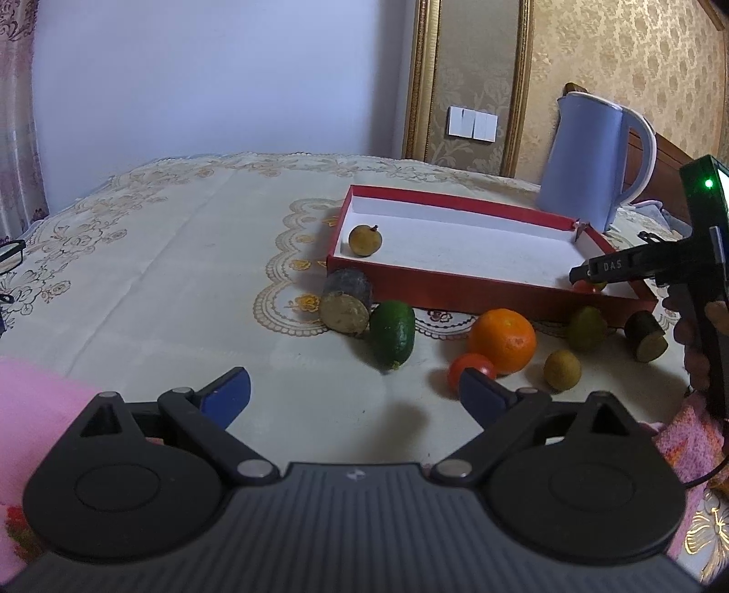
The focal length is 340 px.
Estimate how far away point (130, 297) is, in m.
0.23
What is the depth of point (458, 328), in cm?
23.1
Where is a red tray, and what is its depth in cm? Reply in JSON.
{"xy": [449, 252], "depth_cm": 32.6}
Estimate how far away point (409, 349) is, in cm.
18.8
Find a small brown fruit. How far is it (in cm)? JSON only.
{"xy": [365, 239], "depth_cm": 29.0}
